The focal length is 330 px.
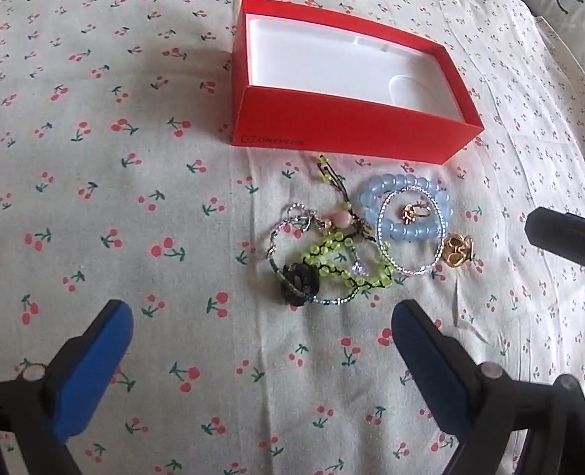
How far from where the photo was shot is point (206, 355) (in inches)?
6.18

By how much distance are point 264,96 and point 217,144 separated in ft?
0.169

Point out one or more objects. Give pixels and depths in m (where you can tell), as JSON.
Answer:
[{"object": "pale blue bead bracelet", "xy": [406, 206]}, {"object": "gold clip", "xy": [459, 252], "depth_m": 0.225}, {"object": "green bead bracelet", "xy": [339, 259]}, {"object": "open red box", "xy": [347, 141], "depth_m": 0.209}]

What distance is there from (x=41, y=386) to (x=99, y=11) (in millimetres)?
295

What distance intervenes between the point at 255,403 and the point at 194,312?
58mm

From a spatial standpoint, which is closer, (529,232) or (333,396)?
(529,232)

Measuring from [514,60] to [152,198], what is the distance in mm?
556

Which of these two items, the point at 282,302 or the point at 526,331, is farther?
the point at 526,331

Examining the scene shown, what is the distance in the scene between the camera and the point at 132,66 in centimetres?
19.0

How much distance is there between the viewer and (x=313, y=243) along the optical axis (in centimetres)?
19.7

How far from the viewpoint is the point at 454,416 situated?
6.6cm

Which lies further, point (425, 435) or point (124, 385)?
point (425, 435)

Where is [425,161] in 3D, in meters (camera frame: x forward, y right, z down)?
(0.245, 0.110, -0.060)

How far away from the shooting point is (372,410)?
168mm

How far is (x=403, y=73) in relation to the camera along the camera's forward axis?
22.5 centimetres

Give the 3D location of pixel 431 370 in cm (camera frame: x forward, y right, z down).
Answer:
(8.2, 4.1, 3.8)

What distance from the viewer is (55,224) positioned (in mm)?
149

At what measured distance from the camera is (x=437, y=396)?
77 mm
